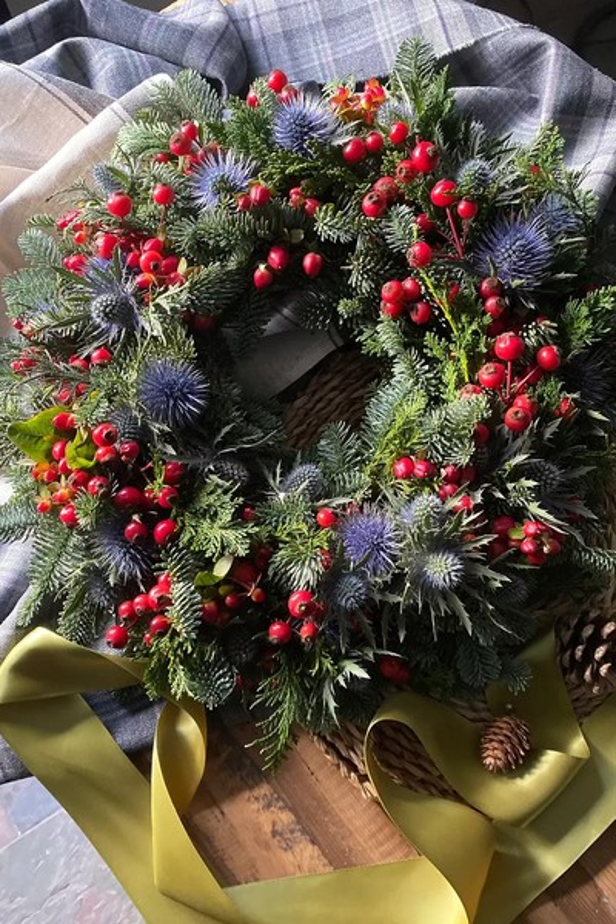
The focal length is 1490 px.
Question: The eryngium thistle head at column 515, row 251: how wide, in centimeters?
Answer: The width of the eryngium thistle head at column 515, row 251 is 5.2 cm.

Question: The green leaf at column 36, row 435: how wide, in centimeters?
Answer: The width of the green leaf at column 36, row 435 is 2.9 cm.

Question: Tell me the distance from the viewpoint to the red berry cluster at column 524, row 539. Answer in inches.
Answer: The distance between the lens and the red berry cluster at column 524, row 539 is 37.8 in.

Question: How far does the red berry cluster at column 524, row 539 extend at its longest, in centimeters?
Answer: From one end to the other, the red berry cluster at column 524, row 539 is roughly 4.6 cm.

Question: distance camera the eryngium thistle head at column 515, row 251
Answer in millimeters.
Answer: In this image, the depth of the eryngium thistle head at column 515, row 251 is roughly 990 mm.

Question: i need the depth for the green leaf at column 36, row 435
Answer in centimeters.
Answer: Relative to the camera, the green leaf at column 36, row 435 sits at a depth of 98.8 cm.

